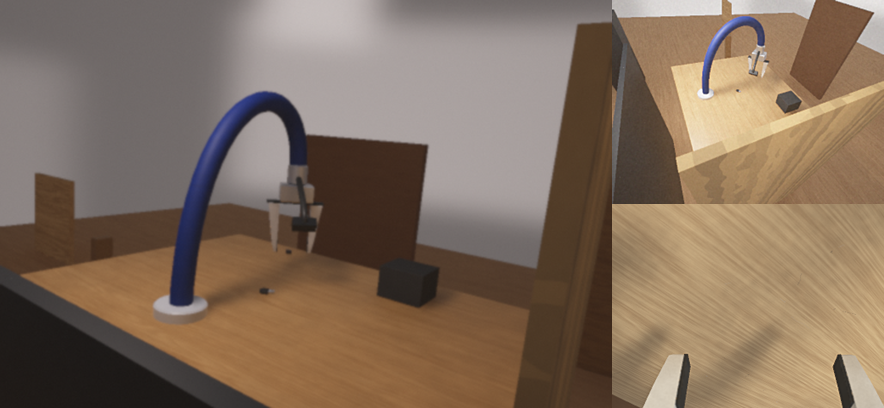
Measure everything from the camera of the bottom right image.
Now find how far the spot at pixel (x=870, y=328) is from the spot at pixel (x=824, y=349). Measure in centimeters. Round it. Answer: 4
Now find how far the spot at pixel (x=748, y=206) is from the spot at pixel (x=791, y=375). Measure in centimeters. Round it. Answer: 14
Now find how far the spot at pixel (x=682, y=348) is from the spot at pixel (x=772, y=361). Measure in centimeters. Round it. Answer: 7
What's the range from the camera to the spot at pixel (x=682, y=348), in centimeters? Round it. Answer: 20
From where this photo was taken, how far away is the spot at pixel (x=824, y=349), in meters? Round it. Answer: 0.20
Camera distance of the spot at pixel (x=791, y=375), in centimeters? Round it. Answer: 22
